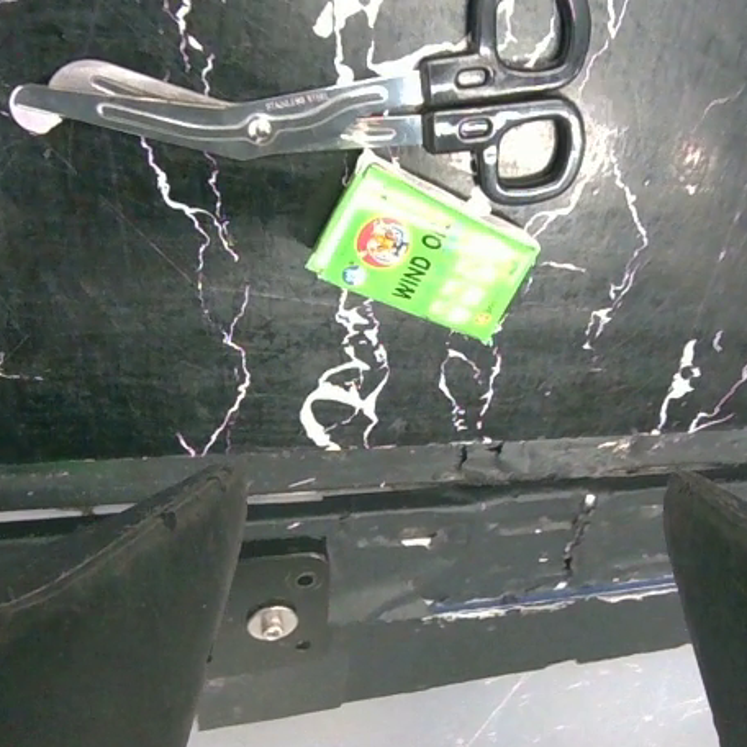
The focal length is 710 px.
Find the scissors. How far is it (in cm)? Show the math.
Position in the image: (448, 107)
Opposite edges: (10, 103), (570, 103)
Size in the image = 570 - 10 = 560 px
Real size: about 14.2 cm
Depth = focal length * real size / size in the image = 710 * 14.2 / 560 = 18.0 cm
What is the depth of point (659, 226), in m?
0.237
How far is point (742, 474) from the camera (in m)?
0.334
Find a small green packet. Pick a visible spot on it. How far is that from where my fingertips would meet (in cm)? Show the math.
Where the fingertips would meet: pixel (450, 484), depth: about 14.9 cm
Small green packet: pixel (425, 258), depth: about 19.6 cm
Forward = object depth - fingertip depth = 19.6 - 14.9 = 4.7 cm
Right of the fingertips: about -0.8 cm
Down from the fingertips: about -5.7 cm
Distance = sqrt(forward^2 + right^2 + down^2) = sqrt(4.7^2 + (-0.8)^2 + (-5.7)^2) = 7.4 cm
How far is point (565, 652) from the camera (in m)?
0.367
